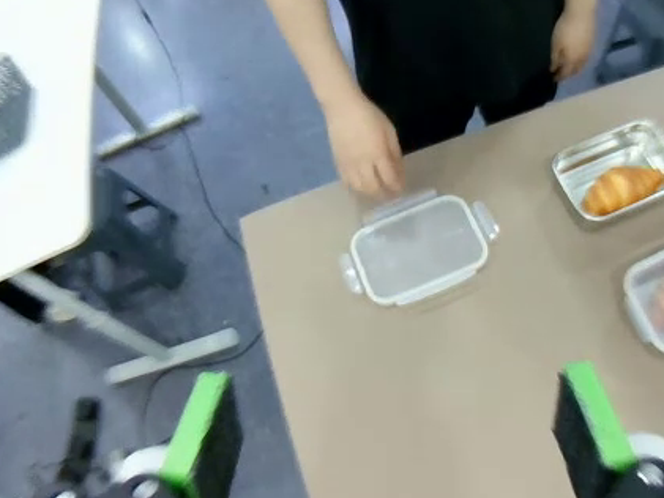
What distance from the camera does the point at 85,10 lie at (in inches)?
54.13

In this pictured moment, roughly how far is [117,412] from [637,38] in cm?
210.1

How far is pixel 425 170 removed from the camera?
880mm

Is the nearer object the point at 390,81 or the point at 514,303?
the point at 514,303

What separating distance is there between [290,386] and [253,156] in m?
1.446

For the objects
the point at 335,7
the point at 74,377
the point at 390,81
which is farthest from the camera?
the point at 335,7

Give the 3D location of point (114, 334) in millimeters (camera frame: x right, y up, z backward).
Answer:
(-628, -248, -1556)

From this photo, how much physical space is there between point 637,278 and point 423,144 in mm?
510

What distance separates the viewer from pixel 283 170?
204.9 centimetres

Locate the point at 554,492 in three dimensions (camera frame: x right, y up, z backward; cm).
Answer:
(27.3, -31.3, -64.1)

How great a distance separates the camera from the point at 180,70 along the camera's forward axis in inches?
95.80

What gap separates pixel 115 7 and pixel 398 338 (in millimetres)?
2833

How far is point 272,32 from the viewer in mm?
2395

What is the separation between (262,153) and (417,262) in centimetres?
139.4

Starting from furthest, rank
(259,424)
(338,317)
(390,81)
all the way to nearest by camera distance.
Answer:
(259,424)
(390,81)
(338,317)

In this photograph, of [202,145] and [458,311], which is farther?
[202,145]

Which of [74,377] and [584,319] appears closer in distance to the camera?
[584,319]

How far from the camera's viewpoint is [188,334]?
1880mm

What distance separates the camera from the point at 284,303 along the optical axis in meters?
0.843

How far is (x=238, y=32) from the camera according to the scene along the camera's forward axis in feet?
8.041

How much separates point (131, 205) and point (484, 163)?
144.6 centimetres

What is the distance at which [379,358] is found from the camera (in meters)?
0.774

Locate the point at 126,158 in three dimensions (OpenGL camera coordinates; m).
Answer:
(-0.868, 0.370, -2.286)
